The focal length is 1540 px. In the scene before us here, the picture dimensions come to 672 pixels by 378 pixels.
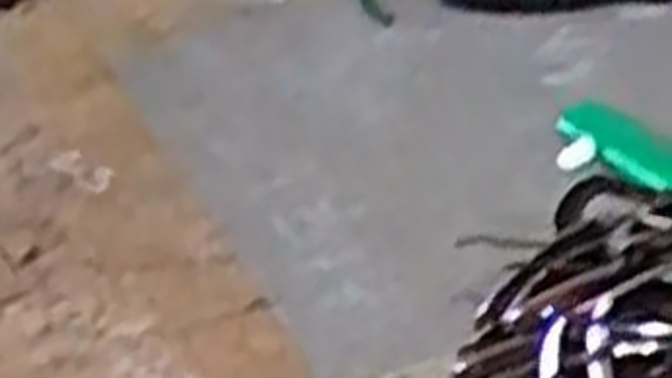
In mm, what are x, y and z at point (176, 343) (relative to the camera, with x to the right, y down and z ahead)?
(-55, 54, 531)

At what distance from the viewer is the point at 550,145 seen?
0.620m

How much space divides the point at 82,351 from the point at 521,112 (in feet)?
0.709

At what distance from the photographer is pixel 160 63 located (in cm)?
69.9

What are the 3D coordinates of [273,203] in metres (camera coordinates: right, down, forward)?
(-0.024, 0.006, 0.600)

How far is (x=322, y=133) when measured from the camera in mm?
638

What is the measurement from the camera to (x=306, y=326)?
20.68 inches

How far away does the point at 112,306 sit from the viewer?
1.809ft

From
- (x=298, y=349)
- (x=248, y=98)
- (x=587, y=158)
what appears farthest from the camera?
(x=248, y=98)

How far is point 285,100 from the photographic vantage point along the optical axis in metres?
0.659

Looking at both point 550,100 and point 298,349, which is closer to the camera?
point 298,349

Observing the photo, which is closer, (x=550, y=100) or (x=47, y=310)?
(x=47, y=310)

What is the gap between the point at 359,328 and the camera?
523 mm

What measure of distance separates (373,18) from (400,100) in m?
0.059

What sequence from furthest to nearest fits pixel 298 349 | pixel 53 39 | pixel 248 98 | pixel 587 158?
pixel 53 39, pixel 248 98, pixel 587 158, pixel 298 349

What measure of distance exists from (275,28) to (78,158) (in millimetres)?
138

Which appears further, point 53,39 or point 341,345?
point 53,39

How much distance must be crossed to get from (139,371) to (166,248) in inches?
2.79

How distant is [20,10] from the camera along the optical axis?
75.4 cm

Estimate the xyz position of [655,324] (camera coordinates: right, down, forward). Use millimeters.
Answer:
(79, 33, 378)

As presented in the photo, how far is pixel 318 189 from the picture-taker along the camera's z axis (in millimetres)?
607

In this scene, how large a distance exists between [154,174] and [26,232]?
55mm

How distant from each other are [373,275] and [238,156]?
91mm
